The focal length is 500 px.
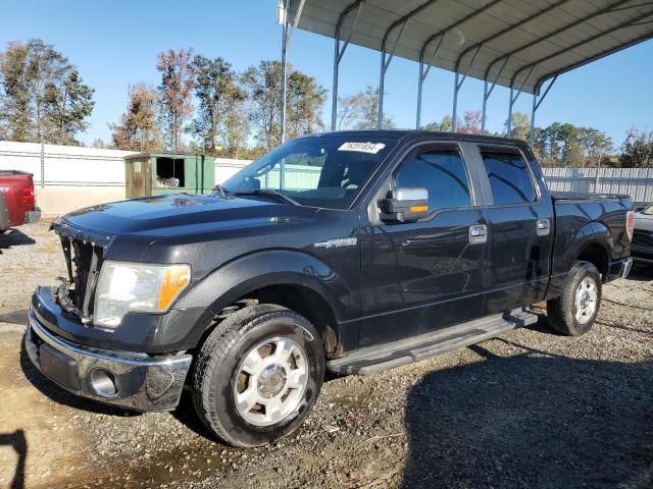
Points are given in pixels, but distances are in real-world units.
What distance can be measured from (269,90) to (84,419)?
3486 centimetres

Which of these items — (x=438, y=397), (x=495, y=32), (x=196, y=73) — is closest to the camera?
(x=438, y=397)

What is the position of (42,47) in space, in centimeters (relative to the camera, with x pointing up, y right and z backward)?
(1301, -1872, -3272)

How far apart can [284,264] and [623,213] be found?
4630 mm

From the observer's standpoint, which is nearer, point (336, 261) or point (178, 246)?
point (178, 246)

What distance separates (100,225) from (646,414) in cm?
387

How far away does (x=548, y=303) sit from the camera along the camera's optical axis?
16.8 ft

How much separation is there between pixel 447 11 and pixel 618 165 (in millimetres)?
33209

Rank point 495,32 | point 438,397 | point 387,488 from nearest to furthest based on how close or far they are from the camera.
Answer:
point 387,488
point 438,397
point 495,32

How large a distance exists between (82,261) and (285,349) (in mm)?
1337

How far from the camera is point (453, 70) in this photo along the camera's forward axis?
21.3m

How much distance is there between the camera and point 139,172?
48.7ft

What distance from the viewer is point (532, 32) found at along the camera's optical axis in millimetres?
18641

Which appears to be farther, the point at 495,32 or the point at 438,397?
the point at 495,32

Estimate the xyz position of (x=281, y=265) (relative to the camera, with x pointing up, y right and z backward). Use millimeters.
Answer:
(-121, -263, -2875)

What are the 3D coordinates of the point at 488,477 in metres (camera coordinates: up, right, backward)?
(-1.26, 0.87, -2.68)

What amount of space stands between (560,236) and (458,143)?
61.3 inches

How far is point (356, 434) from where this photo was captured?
3115mm

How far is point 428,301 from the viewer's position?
368cm

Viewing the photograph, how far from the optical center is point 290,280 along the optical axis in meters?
2.93

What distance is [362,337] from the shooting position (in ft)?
11.0

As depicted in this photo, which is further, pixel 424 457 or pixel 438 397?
pixel 438 397

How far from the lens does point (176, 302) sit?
2.59 meters
